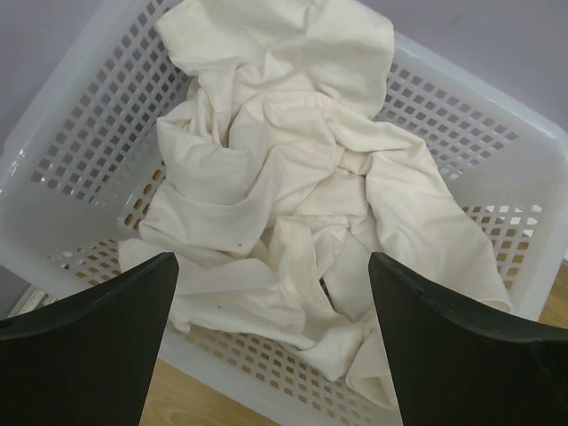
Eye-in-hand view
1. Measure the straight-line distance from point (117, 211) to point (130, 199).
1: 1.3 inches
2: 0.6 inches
2
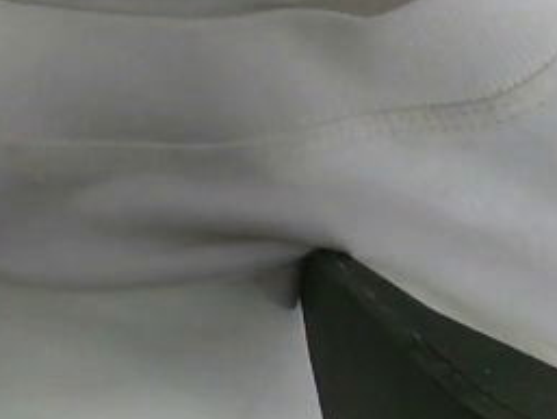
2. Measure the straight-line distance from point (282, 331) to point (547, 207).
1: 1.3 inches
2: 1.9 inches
2
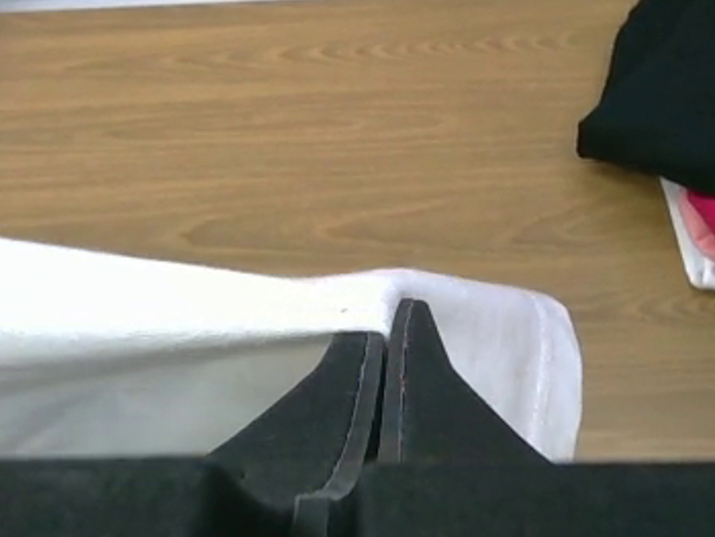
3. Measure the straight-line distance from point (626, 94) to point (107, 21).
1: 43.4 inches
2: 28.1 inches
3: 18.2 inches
3
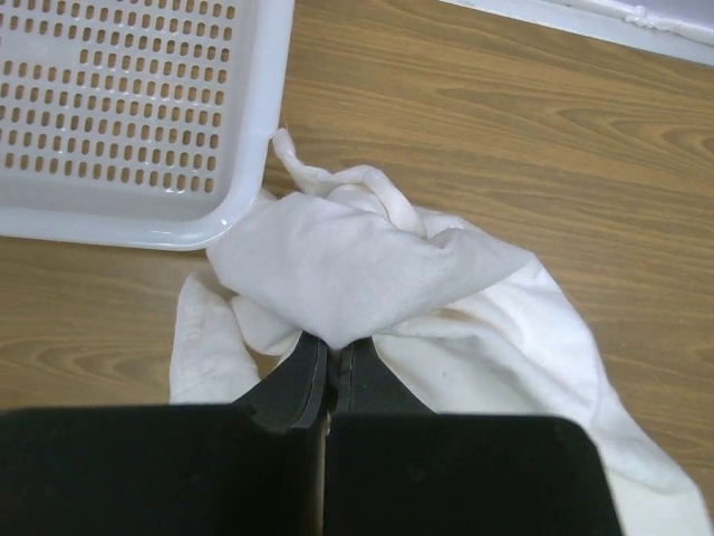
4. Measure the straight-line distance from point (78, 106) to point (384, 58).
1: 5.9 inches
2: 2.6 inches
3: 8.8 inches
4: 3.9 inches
3
